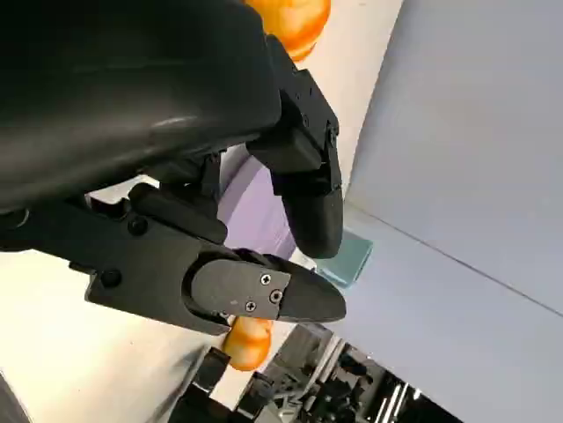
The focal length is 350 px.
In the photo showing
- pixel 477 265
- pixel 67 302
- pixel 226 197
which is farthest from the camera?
pixel 477 265

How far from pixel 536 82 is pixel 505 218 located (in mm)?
196

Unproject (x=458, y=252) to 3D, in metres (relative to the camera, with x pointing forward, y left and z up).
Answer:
(0.586, -0.293, -0.067)

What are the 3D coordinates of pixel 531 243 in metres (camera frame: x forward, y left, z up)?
(0.507, -0.363, -0.046)

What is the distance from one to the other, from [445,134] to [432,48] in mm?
121

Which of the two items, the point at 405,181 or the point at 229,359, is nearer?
the point at 229,359

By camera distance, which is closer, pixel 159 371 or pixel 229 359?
pixel 159 371

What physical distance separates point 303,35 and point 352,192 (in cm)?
47.9

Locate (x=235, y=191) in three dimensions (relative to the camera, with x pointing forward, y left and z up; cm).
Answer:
(25.6, 3.7, 1.6)

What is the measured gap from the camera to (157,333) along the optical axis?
0.918ft

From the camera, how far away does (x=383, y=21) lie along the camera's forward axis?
0.423m

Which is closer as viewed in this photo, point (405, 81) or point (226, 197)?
point (226, 197)

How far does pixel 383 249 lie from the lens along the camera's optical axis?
0.678m

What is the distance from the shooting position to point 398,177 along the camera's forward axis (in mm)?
584

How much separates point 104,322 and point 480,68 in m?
0.494

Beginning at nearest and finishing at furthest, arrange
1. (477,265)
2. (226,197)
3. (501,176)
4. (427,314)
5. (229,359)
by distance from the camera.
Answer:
1. (226,197)
2. (229,359)
3. (501,176)
4. (477,265)
5. (427,314)

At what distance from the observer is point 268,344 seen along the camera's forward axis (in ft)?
1.503

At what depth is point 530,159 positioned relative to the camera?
45.4 cm

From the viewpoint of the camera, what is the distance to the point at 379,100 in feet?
1.763

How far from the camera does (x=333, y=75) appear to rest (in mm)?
360

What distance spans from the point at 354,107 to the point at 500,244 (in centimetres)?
31.5

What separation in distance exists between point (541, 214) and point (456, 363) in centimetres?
37.9

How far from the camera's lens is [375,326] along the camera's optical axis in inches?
31.20
